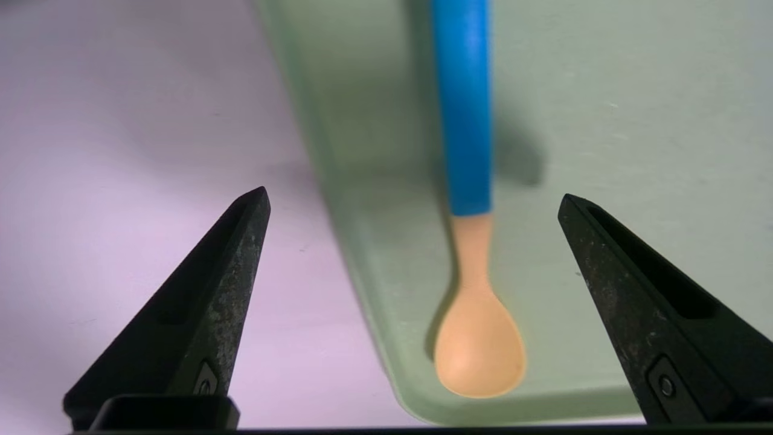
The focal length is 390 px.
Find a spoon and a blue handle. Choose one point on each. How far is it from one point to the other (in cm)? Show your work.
Spoon: at (479, 343), depth ~ 17.5 cm
Blue handle: at (457, 100), depth ~ 10.9 cm
Gap in the image plane ~ 9.2 cm
Depth gap = 17.5 - 10.9 = 6.6 cm
Straight-line distance = sqrt(gap in the image plane**2 + depth gap**2) = sqrt(9.2**2 + 6.6**2) = 11.3 cm
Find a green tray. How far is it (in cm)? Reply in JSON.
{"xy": [624, 94], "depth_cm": 12.2}
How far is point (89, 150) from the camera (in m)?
0.148
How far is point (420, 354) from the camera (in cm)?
19.1
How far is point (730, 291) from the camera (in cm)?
16.0
